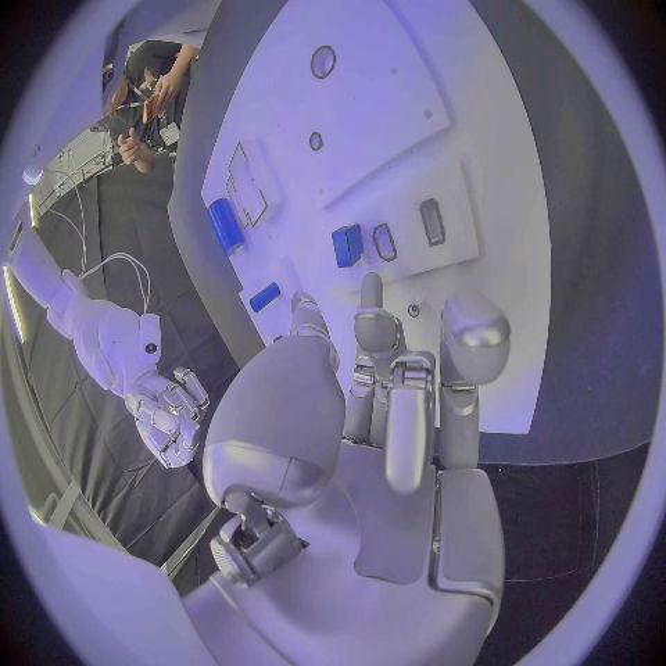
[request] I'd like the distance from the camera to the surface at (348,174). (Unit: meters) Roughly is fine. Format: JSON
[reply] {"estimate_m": 0.12}
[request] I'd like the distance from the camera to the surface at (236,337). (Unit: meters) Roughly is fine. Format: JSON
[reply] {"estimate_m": 0.50}
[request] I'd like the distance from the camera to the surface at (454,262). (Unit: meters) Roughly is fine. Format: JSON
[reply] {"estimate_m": 0.11}
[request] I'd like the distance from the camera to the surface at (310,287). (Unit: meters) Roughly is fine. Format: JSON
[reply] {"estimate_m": 0.21}
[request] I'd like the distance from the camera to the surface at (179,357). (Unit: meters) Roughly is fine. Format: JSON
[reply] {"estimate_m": 0.84}
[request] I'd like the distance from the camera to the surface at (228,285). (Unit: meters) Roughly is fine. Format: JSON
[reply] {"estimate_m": 0.37}
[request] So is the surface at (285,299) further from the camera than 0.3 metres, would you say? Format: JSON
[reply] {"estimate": false}
